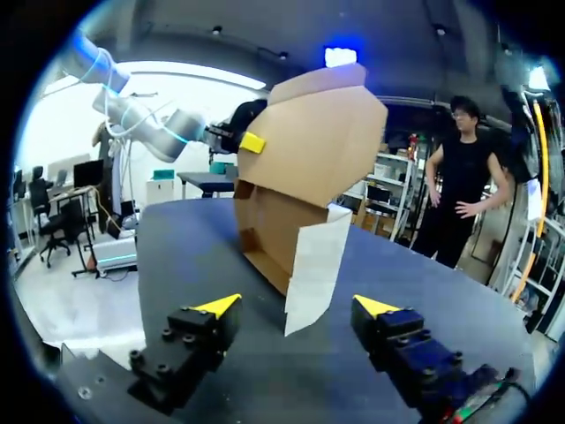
Which sits closer to the camera, the spot at pixel (421, 173) or the spot at pixel (312, 152), in this frame?
Answer:
The spot at pixel (312, 152).
I'd like to know how much farther the spot at pixel (364, 205) is than the spot at pixel (257, 261) from where the camera is.
Answer:
7 ft.
Depth reading at the spot at pixel (355, 216)?
Answer:
10 ft.
For this image, determine the depth of the spot at pixel (180, 181).
Answer:
8 ft.
Would the spot at pixel (315, 326) be more than 2 ft from the camera in this shot?
Answer:
No.
Could you work out the distance between the spot at pixel (315, 326) and the spot at pixel (421, 173)?
Answer:
10 ft.
